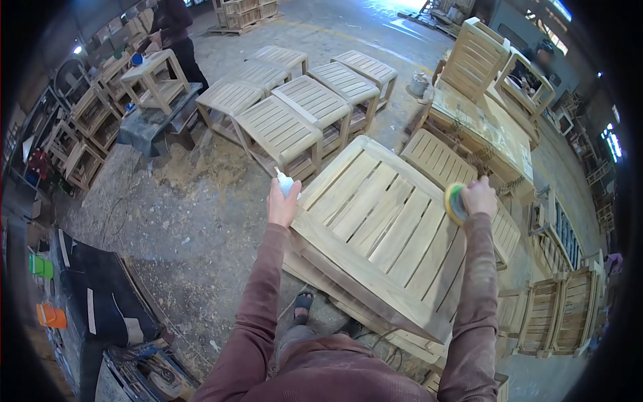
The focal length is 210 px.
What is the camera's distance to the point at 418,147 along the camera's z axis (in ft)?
3.47

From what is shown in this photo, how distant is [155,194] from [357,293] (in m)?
1.78

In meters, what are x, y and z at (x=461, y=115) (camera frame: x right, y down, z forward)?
(0.850, -0.511, 0.895)

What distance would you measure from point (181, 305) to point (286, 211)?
54.48 inches

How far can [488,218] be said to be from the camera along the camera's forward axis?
0.30 metres

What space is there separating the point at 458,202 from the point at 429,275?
19.5cm

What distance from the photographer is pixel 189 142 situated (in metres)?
1.59

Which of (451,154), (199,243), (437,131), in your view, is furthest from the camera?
(437,131)

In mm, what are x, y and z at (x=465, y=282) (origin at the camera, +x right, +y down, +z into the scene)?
(267, 140, 273)

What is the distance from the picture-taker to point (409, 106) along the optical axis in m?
1.77

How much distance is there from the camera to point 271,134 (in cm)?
107.5

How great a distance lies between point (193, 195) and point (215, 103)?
0.72 meters

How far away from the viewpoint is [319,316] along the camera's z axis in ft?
3.71

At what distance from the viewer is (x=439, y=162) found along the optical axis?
1.03 metres

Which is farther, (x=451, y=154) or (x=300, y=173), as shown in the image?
(x=300, y=173)

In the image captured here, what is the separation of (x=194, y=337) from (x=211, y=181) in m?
1.21

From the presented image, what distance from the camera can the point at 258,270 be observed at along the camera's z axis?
34.1 cm

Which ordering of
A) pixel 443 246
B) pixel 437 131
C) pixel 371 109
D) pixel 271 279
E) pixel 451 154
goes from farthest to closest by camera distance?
pixel 437 131, pixel 371 109, pixel 451 154, pixel 443 246, pixel 271 279

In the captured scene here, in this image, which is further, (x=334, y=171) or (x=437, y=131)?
(x=437, y=131)

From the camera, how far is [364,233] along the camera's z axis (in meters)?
0.41

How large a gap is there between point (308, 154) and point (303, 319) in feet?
3.48

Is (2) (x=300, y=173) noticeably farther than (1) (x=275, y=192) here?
Yes

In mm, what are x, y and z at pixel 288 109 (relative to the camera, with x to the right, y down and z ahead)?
(-160, -563, 1147)
